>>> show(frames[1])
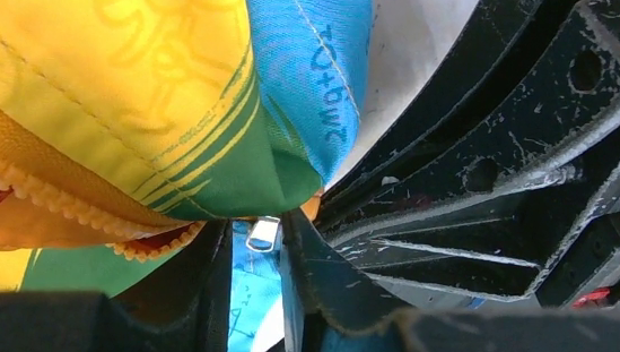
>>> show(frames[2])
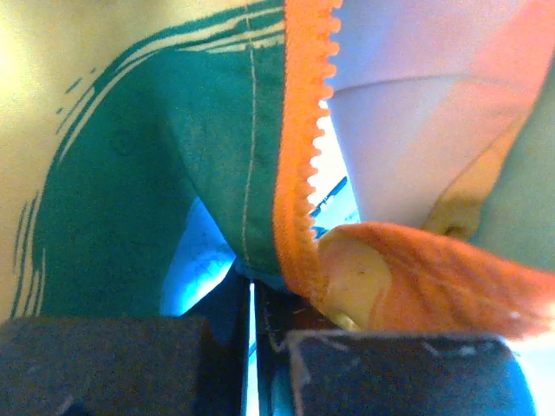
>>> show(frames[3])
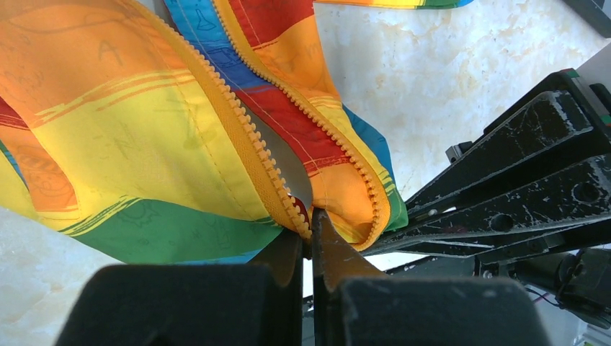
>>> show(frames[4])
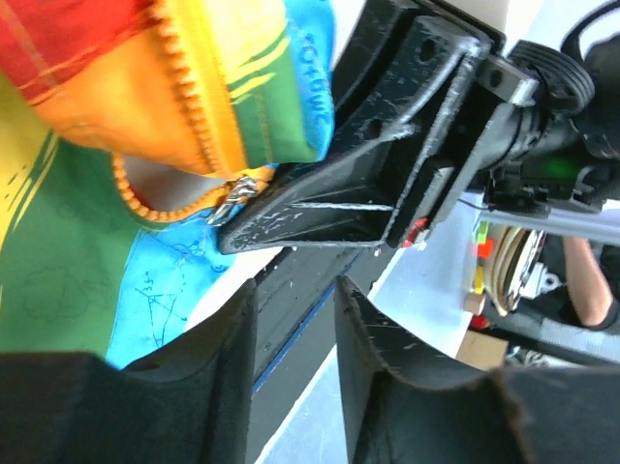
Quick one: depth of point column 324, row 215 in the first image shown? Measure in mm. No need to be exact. 152
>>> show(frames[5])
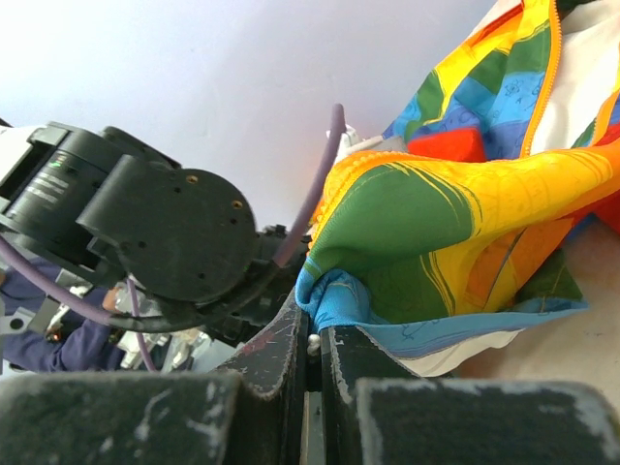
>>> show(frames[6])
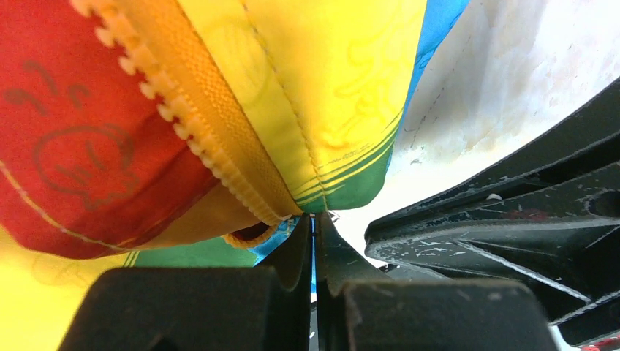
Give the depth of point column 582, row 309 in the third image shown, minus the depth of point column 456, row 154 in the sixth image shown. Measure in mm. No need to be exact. 184
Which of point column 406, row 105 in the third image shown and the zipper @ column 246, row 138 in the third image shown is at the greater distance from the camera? point column 406, row 105 in the third image shown
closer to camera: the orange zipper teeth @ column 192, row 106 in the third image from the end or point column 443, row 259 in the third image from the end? orange zipper teeth @ column 192, row 106 in the third image from the end
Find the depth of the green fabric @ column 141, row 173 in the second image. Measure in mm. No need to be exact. 88
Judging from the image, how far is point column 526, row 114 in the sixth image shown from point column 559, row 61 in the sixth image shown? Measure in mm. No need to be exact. 33
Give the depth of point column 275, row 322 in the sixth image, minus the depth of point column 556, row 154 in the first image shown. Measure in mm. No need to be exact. -63
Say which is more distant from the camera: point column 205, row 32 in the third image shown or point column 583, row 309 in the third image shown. point column 583, row 309 in the third image shown
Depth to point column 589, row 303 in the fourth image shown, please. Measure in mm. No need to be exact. 1193
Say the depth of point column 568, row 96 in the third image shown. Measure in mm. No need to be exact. 122
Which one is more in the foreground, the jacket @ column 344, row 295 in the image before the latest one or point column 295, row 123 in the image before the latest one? jacket @ column 344, row 295 in the image before the latest one
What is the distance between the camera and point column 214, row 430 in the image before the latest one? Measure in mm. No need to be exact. 31
